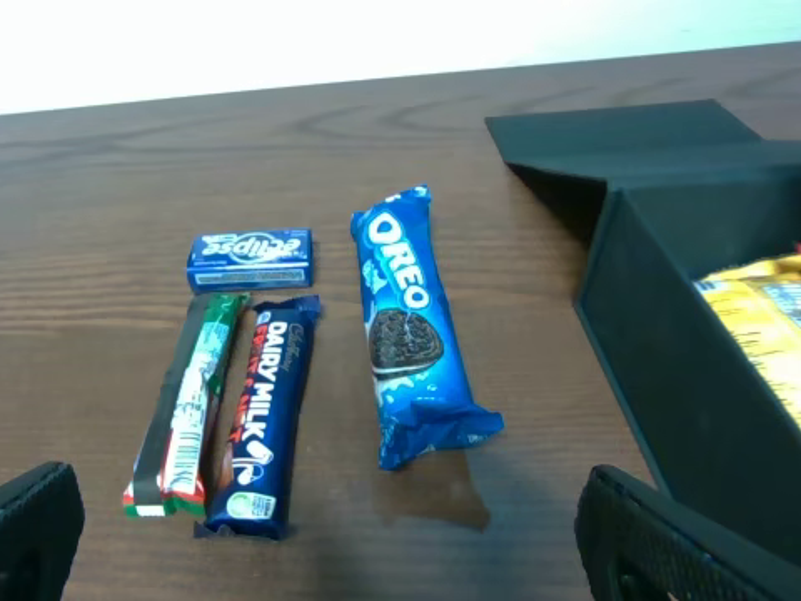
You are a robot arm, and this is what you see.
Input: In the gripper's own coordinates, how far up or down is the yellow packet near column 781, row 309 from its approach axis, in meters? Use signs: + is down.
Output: 0.037
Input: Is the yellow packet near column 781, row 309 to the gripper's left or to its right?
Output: right
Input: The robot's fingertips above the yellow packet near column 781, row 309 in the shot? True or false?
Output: false
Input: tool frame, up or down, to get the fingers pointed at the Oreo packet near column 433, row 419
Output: down
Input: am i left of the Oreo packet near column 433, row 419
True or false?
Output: true
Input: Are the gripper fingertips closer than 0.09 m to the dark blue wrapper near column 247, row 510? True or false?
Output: false
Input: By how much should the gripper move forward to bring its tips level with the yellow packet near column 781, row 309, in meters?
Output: 0.145
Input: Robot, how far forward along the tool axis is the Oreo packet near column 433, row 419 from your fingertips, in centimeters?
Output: 11.3
